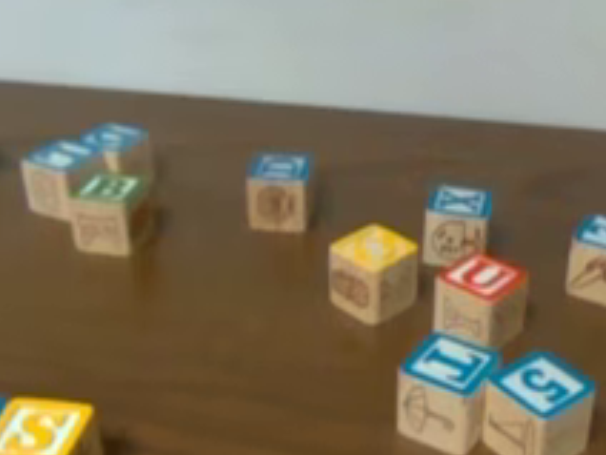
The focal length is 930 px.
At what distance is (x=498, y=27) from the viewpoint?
0.59 m

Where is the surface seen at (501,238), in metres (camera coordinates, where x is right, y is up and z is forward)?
(0.106, -0.006, 0.481)

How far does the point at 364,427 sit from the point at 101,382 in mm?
111

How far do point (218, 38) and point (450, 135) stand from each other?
0.17m

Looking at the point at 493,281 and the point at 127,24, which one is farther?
the point at 127,24

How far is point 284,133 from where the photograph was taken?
603mm

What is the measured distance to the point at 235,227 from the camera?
1.642 ft

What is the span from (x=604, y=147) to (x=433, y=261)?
0.19 meters

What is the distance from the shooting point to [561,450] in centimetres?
33.1

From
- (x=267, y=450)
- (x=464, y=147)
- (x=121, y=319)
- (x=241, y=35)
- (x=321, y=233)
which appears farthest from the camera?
(x=241, y=35)

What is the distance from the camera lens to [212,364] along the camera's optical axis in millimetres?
399

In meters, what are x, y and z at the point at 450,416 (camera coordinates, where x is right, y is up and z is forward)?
(0.055, -0.070, 0.337)

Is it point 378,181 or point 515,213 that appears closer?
point 515,213

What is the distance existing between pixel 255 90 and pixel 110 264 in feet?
0.72

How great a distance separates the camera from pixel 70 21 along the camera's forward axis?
0.66 m

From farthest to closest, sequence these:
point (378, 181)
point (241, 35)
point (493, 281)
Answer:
point (241, 35), point (378, 181), point (493, 281)

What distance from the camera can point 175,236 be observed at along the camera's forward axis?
19.42 inches

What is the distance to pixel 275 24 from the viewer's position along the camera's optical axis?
624mm

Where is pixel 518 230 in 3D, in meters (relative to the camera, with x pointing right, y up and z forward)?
(0.117, -0.001, 0.490)

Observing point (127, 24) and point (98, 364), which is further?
point (127, 24)

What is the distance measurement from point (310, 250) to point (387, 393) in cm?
11.8

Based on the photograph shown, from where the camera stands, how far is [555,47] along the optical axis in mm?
586

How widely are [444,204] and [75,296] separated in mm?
178
